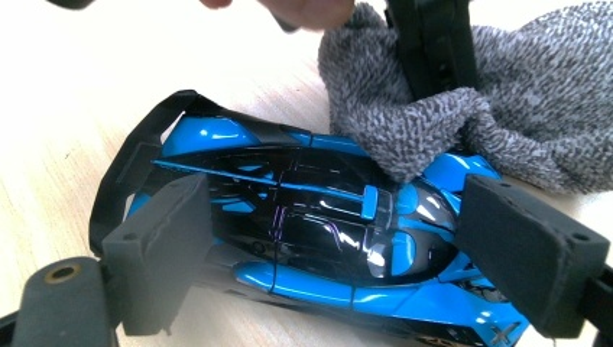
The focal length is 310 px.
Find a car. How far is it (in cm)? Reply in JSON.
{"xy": [333, 246], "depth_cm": 9.4}
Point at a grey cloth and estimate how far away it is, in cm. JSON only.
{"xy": [532, 122], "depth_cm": 11.8}
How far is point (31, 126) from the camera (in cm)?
16.1
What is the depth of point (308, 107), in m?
0.160
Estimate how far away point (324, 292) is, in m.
0.093
